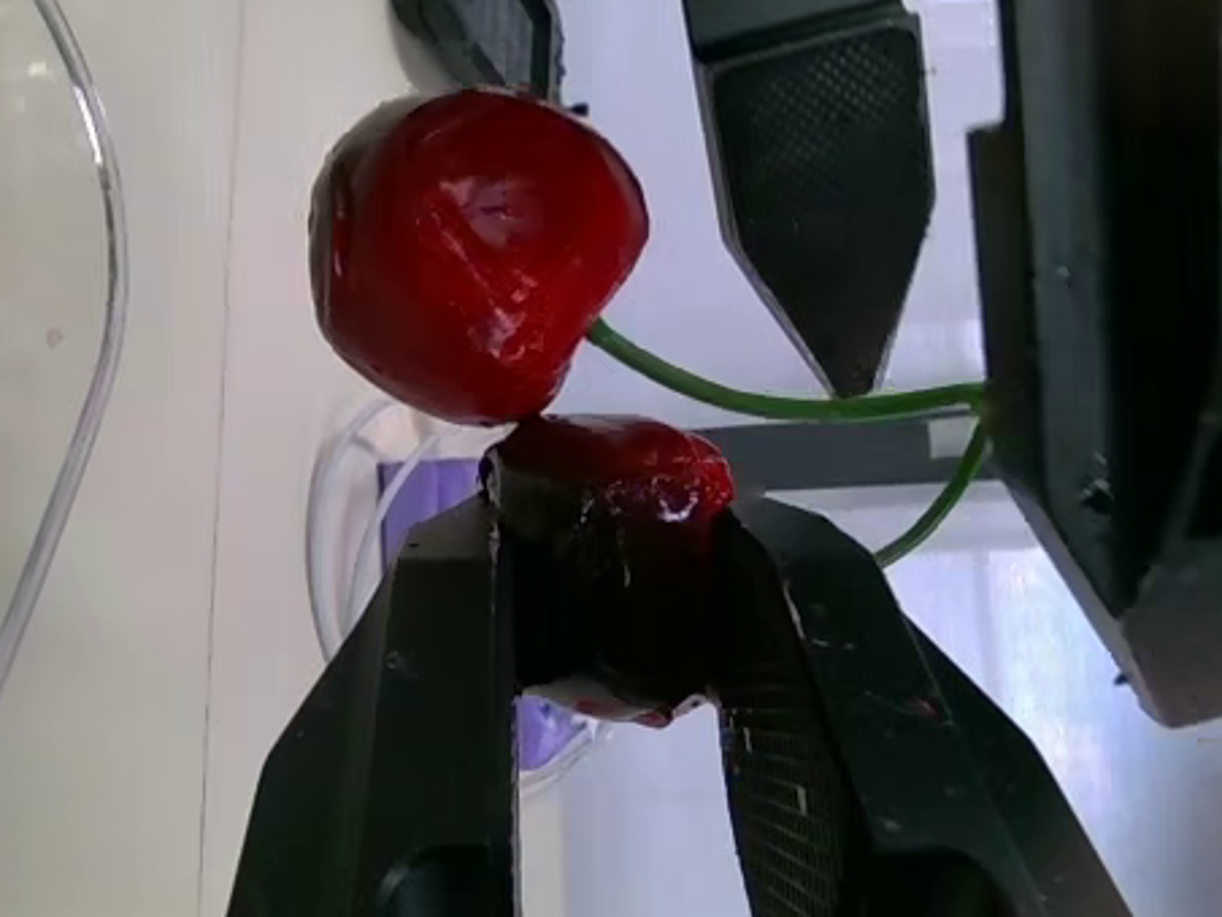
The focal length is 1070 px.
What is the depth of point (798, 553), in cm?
7.8
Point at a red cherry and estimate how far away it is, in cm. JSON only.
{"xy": [479, 225], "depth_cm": 8.6}
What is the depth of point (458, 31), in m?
0.475
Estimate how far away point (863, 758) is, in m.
0.061
